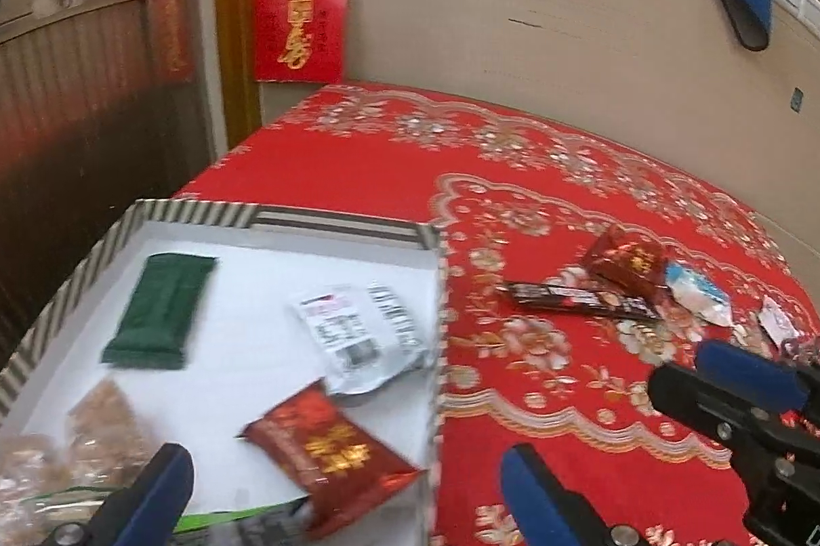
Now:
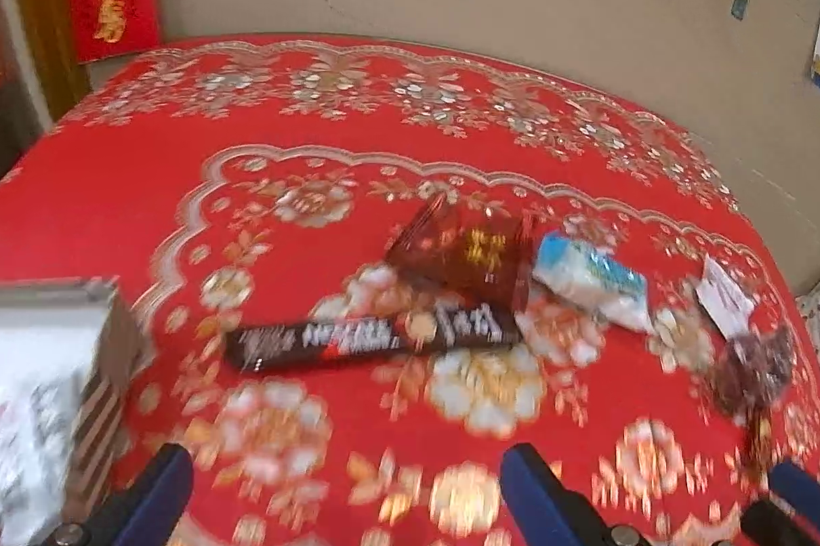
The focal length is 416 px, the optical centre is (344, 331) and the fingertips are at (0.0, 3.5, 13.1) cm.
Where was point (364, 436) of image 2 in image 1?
[589, 354]
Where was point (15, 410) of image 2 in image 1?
[347, 299]
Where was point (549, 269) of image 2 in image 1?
[673, 282]
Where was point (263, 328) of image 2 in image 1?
[523, 283]
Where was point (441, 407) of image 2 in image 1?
[625, 347]
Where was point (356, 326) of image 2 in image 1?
[578, 291]
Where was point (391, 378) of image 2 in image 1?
[597, 325]
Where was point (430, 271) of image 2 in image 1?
[608, 272]
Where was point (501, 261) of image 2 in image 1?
[651, 269]
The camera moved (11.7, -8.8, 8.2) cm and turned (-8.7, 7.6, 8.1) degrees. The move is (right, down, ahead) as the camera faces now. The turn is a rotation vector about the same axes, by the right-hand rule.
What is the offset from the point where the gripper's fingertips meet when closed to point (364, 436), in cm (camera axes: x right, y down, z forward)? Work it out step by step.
In image 1: (589, 354)
Lens distortion: large, but it mostly cancels out here
With the camera's turn undone = (589, 354) rotated by (8.7, -7.6, -8.1) degrees = (518, 262)
Disparity in y = 262 − 436 = -174 px
Pixels from centre = 262 − 331 = -69 px
Depth = (focal length × move down − pixels from centre × move ahead) ÷ disparity = (416 × (-8.8) − (-69) × 8.2) ÷ (-174) = (-3660.8 − (-565.8)) ÷ (-174) = -3095 ÷ (-174) = 17.8 cm
Right of the camera = (x − centre x) × depth ÷ focal length = (364 − 344) × 17.8 ÷ 416 = 0.9 cm
Down from the camera = (y − centre y) × depth ÷ focal length = (436 − 331) × 17.8 ÷ 416 = 4.5 cm
From the fingertips = (right, down, depth) − fingertips = (0.9, 4.5, 17.8) − (0.0, 3.5, 13.1) = (0.9, 1.0, 4.7) cm
Between the fingers? no
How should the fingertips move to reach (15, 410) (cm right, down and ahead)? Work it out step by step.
In image 1: (347, 299)
Lens distortion: too large to triangulate
Depth ≈ 14.3 cm
Right of the camera ≈ -14.9 cm
Down from the camera ≈ 3.6 cm
From the fingertips = (right, down, depth) − fingertips = (-14.9, 3.6, 14.3) − (0.0, 3.5, 13.1) = (-14.9, 0.1, 1.2) cm
Between the fingers? no
